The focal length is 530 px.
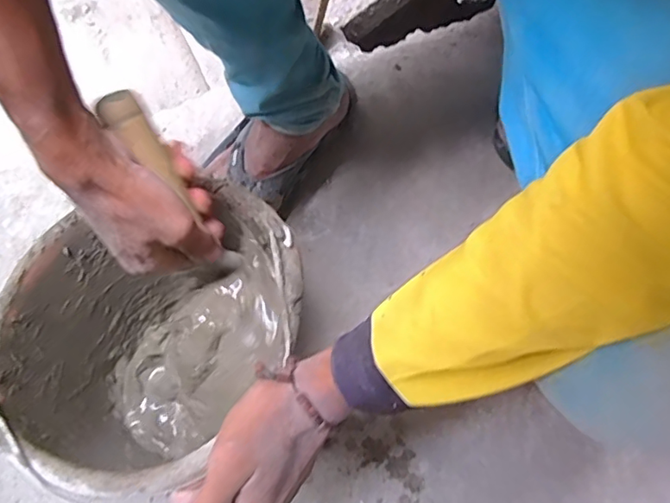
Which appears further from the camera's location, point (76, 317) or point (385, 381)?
point (76, 317)

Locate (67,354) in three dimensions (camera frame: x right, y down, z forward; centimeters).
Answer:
(-22.6, 8.7, 44.3)

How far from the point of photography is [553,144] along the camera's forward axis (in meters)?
0.313

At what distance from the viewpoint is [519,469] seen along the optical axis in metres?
0.515

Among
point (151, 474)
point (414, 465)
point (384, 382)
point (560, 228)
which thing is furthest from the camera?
point (414, 465)

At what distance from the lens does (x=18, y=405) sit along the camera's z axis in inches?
14.73

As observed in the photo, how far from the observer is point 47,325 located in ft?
1.397

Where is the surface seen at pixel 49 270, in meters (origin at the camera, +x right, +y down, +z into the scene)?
(-0.233, 0.015, 0.423)

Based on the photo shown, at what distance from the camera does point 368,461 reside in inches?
20.08

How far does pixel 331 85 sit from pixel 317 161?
0.107 m

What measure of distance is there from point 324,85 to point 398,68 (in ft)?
0.597

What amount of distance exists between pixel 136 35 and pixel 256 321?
99.3 cm

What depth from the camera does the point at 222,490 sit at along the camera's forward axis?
288 millimetres

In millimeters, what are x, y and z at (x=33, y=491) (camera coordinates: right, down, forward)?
(-281, 222, 492)

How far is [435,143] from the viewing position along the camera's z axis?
0.616 metres

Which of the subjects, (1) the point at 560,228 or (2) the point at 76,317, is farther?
(2) the point at 76,317

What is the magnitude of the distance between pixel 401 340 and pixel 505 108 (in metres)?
0.168

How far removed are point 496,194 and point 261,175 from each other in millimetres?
262

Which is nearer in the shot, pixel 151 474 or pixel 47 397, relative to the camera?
pixel 151 474

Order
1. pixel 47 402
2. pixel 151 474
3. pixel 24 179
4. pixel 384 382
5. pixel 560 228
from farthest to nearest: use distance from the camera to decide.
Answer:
pixel 24 179 → pixel 47 402 → pixel 151 474 → pixel 384 382 → pixel 560 228

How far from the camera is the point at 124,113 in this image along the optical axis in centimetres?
33.2

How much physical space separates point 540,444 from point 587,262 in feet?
1.144

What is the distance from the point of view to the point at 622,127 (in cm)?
24.9
